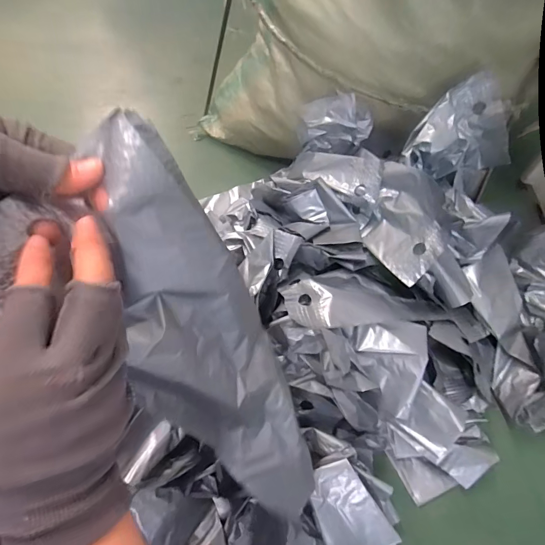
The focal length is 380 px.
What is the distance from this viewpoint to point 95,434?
0.194 meters

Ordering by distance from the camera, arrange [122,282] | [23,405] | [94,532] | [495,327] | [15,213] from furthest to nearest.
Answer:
1. [495,327]
2. [122,282]
3. [15,213]
4. [94,532]
5. [23,405]

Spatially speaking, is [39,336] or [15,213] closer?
[39,336]

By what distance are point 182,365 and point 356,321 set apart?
0.284 m

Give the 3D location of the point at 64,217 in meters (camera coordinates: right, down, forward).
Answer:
(-0.134, -0.035, 0.247)

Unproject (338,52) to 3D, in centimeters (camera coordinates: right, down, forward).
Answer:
(10.8, -36.2, 63.2)

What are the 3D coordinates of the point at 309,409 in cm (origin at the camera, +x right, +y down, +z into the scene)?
(5.0, 18.7, 52.4)

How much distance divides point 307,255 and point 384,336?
161 mm

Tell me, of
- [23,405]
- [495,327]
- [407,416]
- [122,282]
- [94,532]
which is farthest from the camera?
[495,327]

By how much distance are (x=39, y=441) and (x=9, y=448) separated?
1.3cm

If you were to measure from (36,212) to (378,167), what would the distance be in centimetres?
46.6

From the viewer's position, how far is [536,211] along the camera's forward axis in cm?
82.8

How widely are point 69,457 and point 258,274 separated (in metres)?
0.372

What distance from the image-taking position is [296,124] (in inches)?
26.07

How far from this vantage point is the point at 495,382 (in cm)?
61.0

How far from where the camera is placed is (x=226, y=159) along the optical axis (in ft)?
2.898

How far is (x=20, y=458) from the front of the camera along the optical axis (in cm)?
18.0

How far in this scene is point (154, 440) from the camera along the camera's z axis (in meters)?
0.475

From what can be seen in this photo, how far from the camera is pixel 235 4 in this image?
69.6cm

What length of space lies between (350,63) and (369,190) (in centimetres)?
22.2

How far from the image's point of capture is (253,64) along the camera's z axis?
30.33 inches

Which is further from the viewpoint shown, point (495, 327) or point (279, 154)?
point (279, 154)

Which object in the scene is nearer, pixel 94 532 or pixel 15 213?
pixel 94 532
